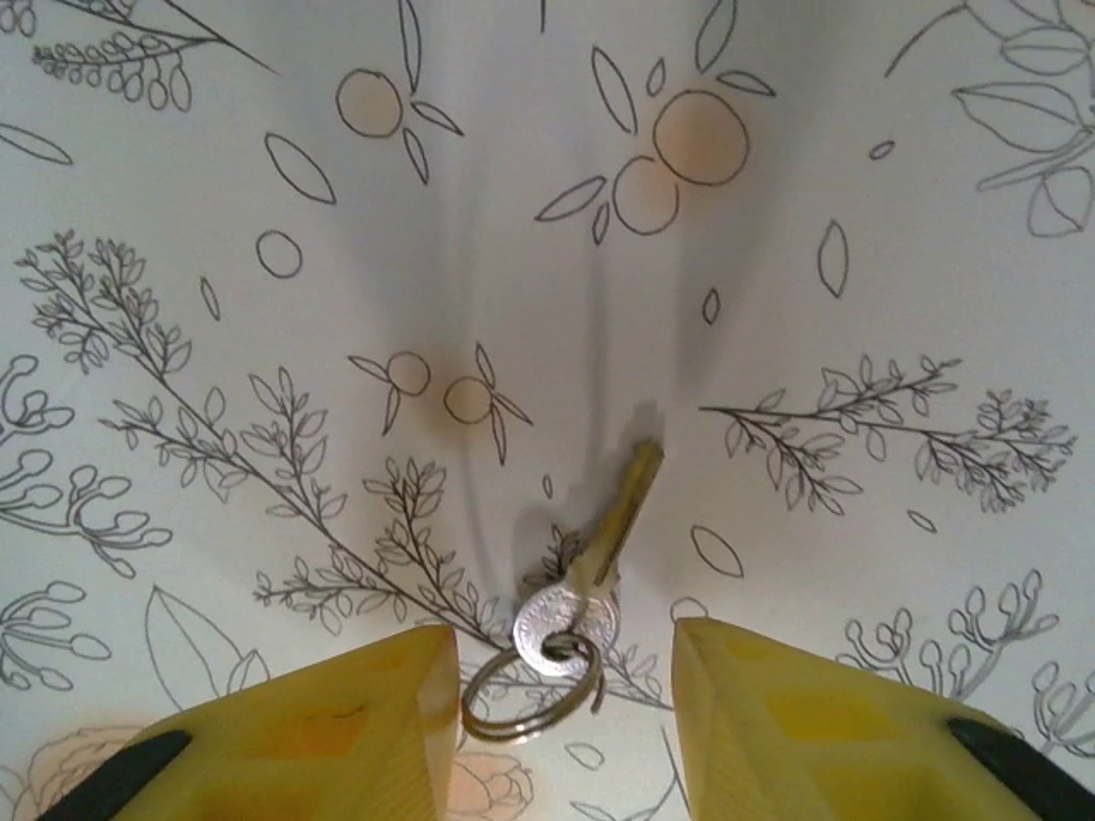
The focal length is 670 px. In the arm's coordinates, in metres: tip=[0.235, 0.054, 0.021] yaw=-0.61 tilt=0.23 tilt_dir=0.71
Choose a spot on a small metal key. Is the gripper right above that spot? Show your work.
Small metal key: pixel (579, 606)
Spot straight below the gripper: (561, 619)
Error right in the picture ~ 0.002 m
Error up in the picture ~ 0.002 m
Picture right, in the arm's axes = (cos(yaw), sin(yaw)) = (cos(-0.61), sin(-0.61)) = (0.820, -0.573)
Picture up, in the arm's axes = (-sin(yaw), cos(yaw)) = (0.573, 0.820)
Move = error right * picture right + error up * picture up = 0.002 * (0.820, -0.573) + 0.002 * (0.573, 0.820) = (0.003, 0.000) m
Goal = tip + move = (0.235, 0.054) + (0.003, 0.000) = (0.238, 0.054) m
Distance to move = sqrt(0.003**2 + 0.000**2) = 0.003 m
Lined up (within 0.02 m)? 0.003 < 0.02, so yes
